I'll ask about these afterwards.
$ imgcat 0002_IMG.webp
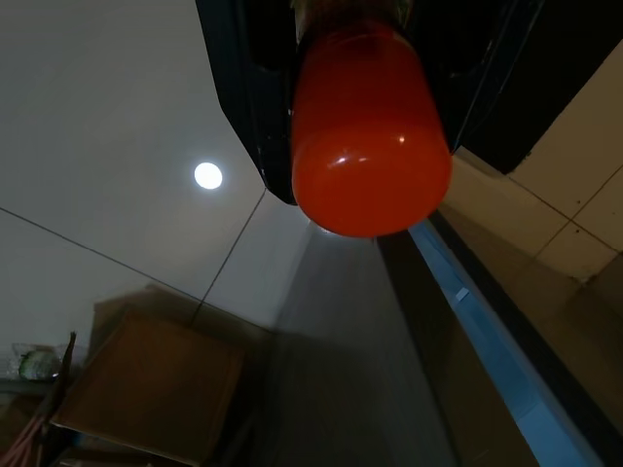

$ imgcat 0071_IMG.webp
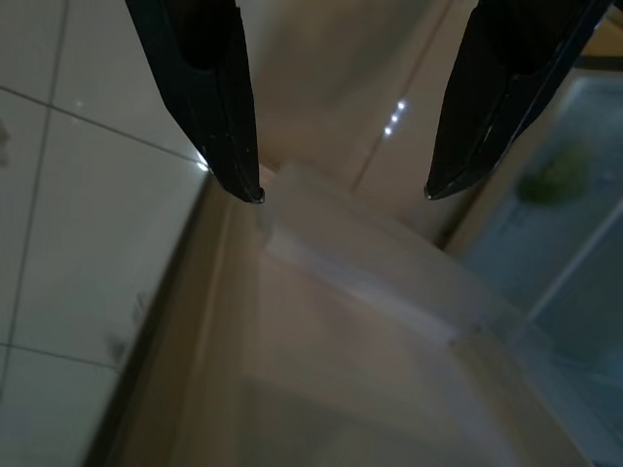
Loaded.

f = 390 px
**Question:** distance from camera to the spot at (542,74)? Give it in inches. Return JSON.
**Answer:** {"answer_in": 2.6}

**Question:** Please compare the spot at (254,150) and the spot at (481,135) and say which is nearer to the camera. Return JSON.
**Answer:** {"answer": "spot at (481,135)"}

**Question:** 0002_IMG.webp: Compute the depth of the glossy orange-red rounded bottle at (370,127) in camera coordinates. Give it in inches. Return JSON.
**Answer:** {"answer_in": 2.2}

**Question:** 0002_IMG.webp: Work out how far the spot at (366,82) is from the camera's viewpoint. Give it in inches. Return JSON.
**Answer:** {"answer_in": 2.4}

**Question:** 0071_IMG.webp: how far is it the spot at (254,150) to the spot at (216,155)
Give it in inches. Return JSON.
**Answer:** {"answer_in": 0.8}

